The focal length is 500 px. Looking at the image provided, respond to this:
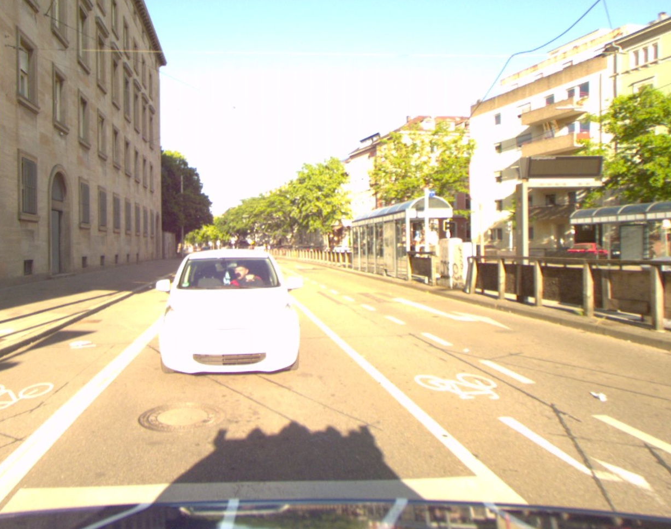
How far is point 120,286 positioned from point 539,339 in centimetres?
1448

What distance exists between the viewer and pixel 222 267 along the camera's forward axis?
6943mm

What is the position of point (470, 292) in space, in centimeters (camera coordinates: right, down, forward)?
(340, 72, 1441)

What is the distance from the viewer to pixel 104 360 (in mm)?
6900

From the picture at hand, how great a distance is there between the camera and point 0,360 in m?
6.42

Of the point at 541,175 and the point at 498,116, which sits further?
the point at 498,116

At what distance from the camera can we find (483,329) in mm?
9643

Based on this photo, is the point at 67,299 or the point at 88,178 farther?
the point at 88,178

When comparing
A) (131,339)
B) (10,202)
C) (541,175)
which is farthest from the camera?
(10,202)

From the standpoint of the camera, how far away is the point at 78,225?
21.2m

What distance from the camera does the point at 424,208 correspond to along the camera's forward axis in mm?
17345

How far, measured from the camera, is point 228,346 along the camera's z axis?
16.9 ft

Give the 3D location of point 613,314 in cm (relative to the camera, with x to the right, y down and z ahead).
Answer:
(434, 79, 925)

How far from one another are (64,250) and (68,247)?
0.74 ft

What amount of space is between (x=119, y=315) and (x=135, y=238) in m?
24.3

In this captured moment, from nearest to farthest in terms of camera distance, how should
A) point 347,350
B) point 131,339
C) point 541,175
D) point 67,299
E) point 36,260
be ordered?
point 347,350 → point 131,339 → point 541,175 → point 67,299 → point 36,260

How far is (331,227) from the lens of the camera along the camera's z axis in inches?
3005

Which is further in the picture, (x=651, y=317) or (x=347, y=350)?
(x=651, y=317)

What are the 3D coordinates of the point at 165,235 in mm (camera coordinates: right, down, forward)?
(-19755, -3301, 53865)

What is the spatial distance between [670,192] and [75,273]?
33.0m

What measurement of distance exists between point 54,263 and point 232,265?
617 inches

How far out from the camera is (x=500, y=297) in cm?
1250

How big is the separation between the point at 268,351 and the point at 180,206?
56178mm
